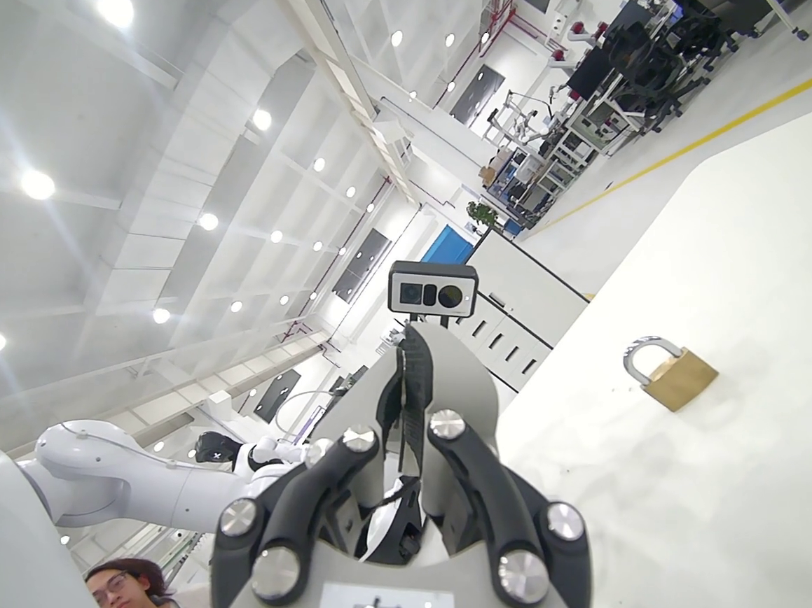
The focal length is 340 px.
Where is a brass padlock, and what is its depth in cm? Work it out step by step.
Location: (680, 377)
Endpoints: (648, 392), (682, 348)
Apparent size = √((682 − 648)² + (392 − 348)²) = 56 px
True size ≈ 4.2 cm
Distance = focal length × true size / apparent size = 340 × 4.2 / 56 = 25.5 cm
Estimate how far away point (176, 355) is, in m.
5.230
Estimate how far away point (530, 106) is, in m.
5.851
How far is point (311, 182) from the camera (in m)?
5.641
